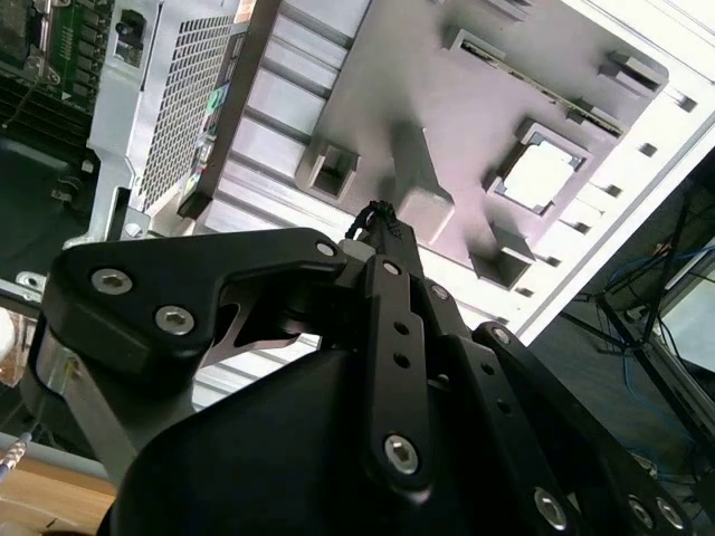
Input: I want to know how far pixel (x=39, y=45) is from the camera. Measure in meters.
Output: 0.309
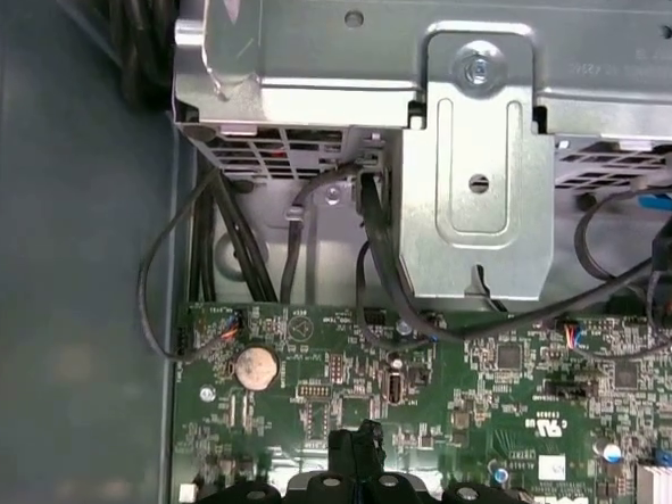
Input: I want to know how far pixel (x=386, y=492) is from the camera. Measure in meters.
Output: 0.105
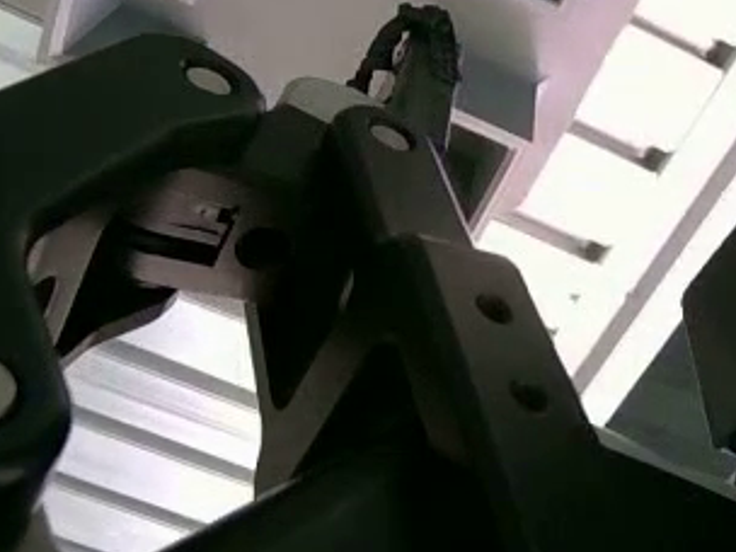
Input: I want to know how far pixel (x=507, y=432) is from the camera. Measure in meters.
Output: 0.078
